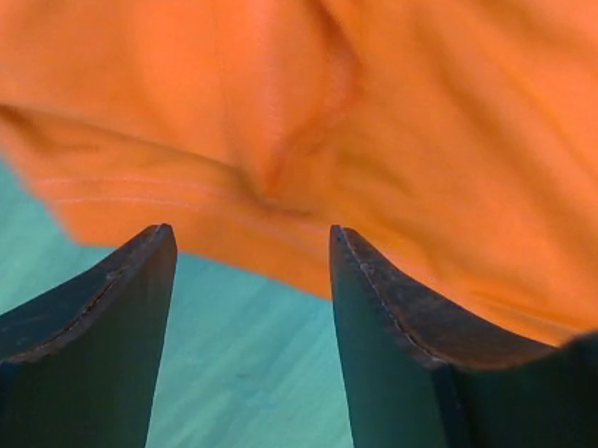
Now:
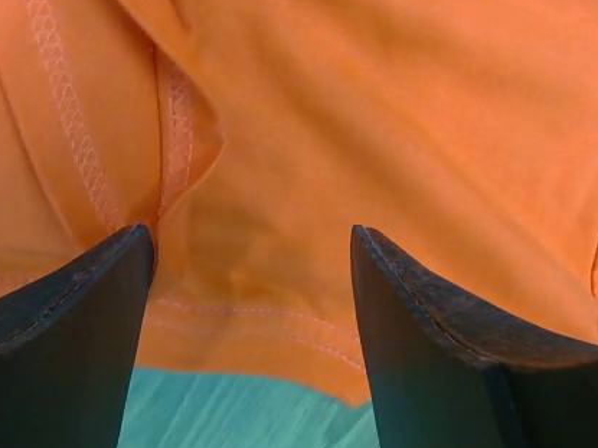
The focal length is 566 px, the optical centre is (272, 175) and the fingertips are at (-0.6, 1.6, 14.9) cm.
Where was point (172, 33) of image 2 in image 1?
[348, 7]
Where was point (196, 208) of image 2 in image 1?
[343, 149]
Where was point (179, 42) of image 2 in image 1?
[352, 15]
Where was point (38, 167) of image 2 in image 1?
[229, 96]
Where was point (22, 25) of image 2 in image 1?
out of view
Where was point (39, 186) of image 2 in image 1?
[226, 112]
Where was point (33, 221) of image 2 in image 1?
[219, 137]
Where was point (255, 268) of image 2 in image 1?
[386, 215]
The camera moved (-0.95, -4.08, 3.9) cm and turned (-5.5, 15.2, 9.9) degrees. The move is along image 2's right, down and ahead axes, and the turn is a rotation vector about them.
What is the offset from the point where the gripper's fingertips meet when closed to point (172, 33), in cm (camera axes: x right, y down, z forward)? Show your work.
Same point in image 1: (348, 7)
Lens distortion: small
Without the rotation = (348, 7) rotated by (5.5, -15.2, -9.9) degrees = (161, -53)
Disparity in y = -53 - 33 = -86 px
Pixels from centre = -53 - 175 = -228 px
Depth = (focal length * move down - pixels from centre * move ahead) / disparity = (566 * (-4.08) - (-228) * 3.9) / (-86) = (-2309.28 - (-889.2)) / (-86) = -1420.08 / (-86) = 16.5 cm
Right of the camera = (x - centre x) * depth / focal length = (172 - 272) * 16.5 / 566 = -2.9 cm
Down from the camera = (y - centre y) * depth / focal length = (33 - 175) * 16.5 / 566 = -4.1 cm
From the fingertips = (right, down, depth) - fingertips = (-2.9, -4.1, 16.5) - (-0.6, 1.6, 14.9) = (-2.3, -5.7, 1.6) cm
If I closed now, would that point be between the fingertips? no
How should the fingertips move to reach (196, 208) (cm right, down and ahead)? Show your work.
Same point in image 1: (343, 149)
Lens distortion: small
Without the rotation = (343, 149) rotated by (5.5, -15.2, -9.9) degrees = (182, 95)
Disparity in y = 95 - 208 = -113 px
Pixels from centre = 95 - 175 = -80 px
Depth = (focal length * move down - pixels from centre * move ahead) / disparity = (566 * (-4.08) - (-80) * 3.9) / (-113) = (-2309.28 - (-312)) / (-113) = -1997.28 / (-113) = 17.7 cm
Right of the camera = (x - centre x) * depth / focal length = (196 - 272) * 17.7 / 566 = -2.4 cm
Down from the camera = (y - centre y) * depth / focal length = (208 - 175) * 17.7 / 566 = 1.0 cm
From the fingertips = (right, down, depth) - fingertips = (-2.4, 1.0, 17.7) - (-0.6, 1.6, 14.9) = (-1.8, -0.6, 2.8) cm
If I closed now, would that point be between the fingertips? no
